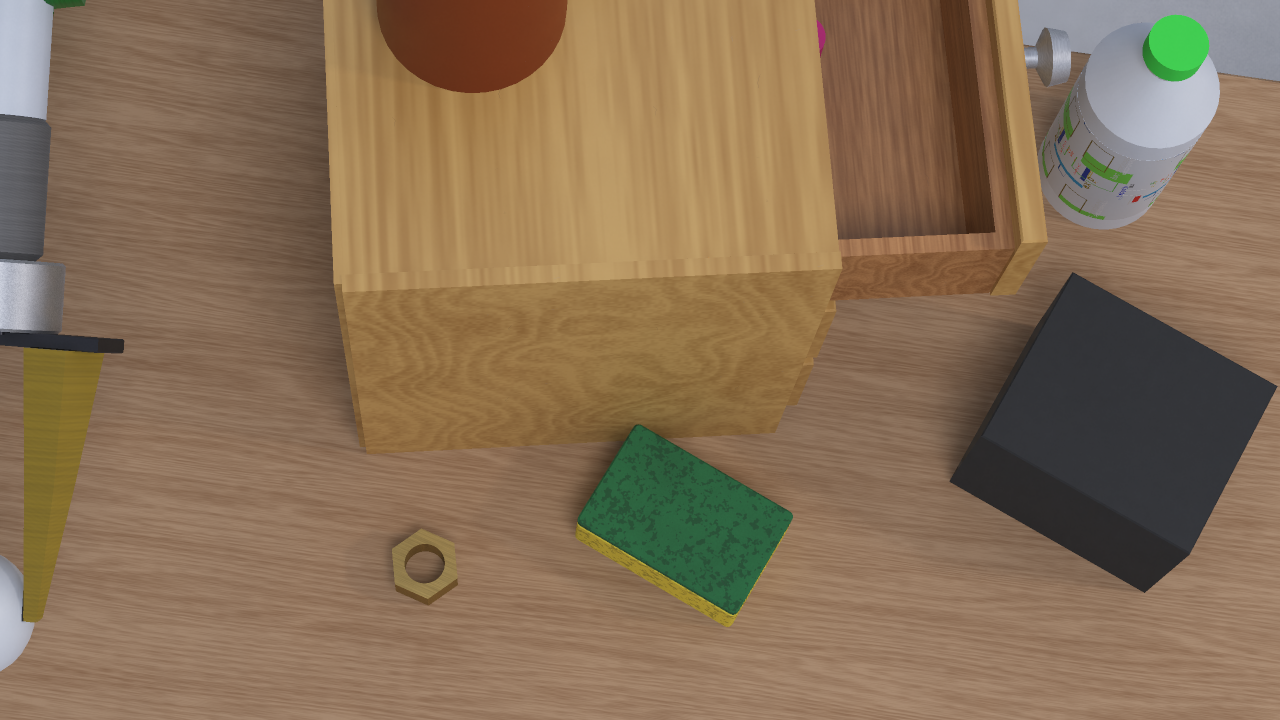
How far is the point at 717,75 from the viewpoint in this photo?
3.747 feet

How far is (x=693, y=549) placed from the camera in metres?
1.309

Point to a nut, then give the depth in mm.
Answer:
(415, 547), 1324 mm

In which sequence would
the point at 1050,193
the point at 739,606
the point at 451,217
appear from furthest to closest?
the point at 1050,193 > the point at 739,606 > the point at 451,217

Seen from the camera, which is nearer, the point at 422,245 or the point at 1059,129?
the point at 422,245

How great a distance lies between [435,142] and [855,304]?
0.345 metres

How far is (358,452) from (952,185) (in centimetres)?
34.9

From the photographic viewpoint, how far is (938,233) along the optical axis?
1214 millimetres

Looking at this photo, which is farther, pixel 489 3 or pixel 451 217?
pixel 451 217

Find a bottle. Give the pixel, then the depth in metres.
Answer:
[1129,122], 1.296 metres

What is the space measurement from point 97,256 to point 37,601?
337mm

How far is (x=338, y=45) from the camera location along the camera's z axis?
1.135 metres

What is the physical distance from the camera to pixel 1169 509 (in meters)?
1.275

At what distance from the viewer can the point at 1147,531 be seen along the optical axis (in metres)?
1.272

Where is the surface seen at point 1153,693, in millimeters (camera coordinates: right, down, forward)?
(267, 173, 1340)

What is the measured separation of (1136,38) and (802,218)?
26.5cm

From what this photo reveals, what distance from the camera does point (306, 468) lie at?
4.421 feet

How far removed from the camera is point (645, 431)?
1.325 meters

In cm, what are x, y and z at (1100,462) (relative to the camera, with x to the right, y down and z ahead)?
(22.8, 5.1, 128.0)
